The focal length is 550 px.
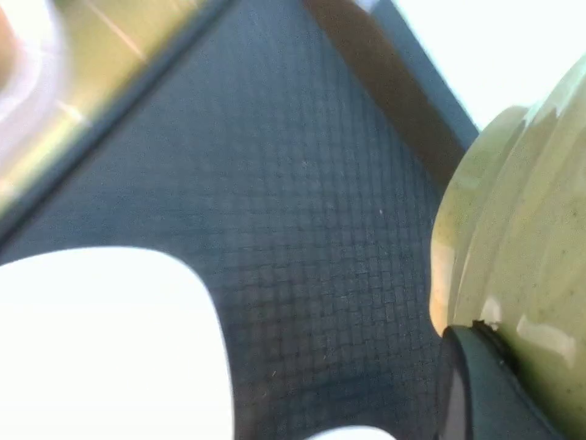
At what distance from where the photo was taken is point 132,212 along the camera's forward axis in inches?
10.20

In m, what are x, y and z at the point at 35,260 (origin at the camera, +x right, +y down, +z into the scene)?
(-0.096, 0.015, 0.206)

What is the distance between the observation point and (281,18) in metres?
0.326

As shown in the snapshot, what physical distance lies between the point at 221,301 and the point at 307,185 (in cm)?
8.8

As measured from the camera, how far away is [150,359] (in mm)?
247

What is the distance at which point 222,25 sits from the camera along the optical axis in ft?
0.977

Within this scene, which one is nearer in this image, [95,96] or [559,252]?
[559,252]

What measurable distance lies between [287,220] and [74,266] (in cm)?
13.1

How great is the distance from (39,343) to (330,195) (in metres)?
0.180

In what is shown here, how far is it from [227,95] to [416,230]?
163 millimetres

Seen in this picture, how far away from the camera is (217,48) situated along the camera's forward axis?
295 mm

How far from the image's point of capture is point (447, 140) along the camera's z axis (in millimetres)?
383

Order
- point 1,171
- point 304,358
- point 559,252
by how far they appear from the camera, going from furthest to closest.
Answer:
point 304,358, point 1,171, point 559,252

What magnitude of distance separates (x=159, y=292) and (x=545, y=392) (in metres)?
0.175

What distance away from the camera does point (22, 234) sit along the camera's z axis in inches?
8.97

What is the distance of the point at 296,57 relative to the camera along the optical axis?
32.9 centimetres

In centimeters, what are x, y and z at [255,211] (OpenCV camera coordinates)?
(-2.1, -0.5, 30.1)

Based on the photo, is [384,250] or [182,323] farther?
[384,250]

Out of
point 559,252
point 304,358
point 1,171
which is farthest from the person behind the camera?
point 304,358

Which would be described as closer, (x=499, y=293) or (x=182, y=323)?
(x=499, y=293)

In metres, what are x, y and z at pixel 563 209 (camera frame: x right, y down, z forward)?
(0.045, -0.002, 0.093)

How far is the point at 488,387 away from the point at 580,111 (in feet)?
0.160

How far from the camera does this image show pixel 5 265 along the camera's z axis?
0.200m
